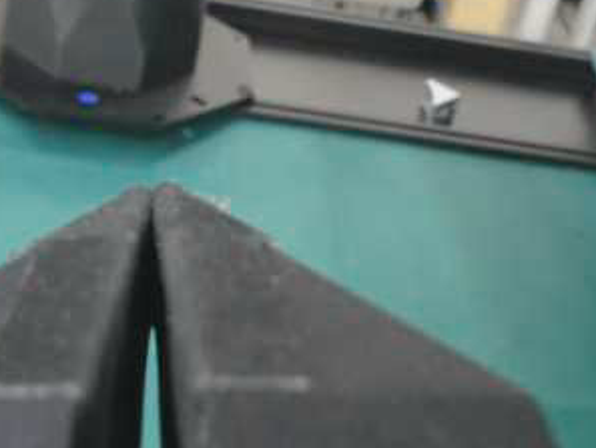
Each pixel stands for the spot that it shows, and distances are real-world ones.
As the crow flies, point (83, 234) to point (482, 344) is 552 mm.
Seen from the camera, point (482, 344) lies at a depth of 672 mm.
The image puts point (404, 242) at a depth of 730 mm.
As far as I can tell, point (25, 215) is 664 mm from the camera.
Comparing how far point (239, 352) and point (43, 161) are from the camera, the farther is point (43, 161).
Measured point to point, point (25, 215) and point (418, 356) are 586 mm apart.
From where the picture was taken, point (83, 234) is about 135 mm away.
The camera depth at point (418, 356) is 98 mm.
